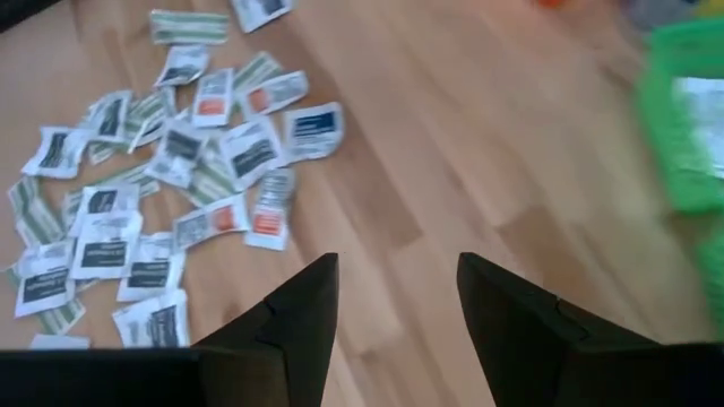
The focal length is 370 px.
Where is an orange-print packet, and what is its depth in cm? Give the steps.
Pixel: (217, 219)
Edges: (174, 234), (246, 211)
Size in the image = √((246 − 174)² + (234 − 211)²) = 76 px
Real size ≈ 6.2 cm
Distance from the camera = focal length × real size ÷ size in the image = 370 × 6.2 ÷ 76 = 30.2 cm
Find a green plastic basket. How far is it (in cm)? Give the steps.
Pixel: (687, 44)
Edges: (681, 24), (681, 210)
Size in the image = 210 − 24 = 186 px
Real size ≈ 11.1 cm
Distance from the camera = focal length × real size ÷ size in the image = 370 × 11.1 ÷ 186 = 22.1 cm
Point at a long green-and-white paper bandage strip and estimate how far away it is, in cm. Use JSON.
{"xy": [179, 27], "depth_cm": 36.3}
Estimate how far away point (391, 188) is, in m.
0.28
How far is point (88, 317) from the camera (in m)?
0.29
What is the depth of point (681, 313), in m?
0.22
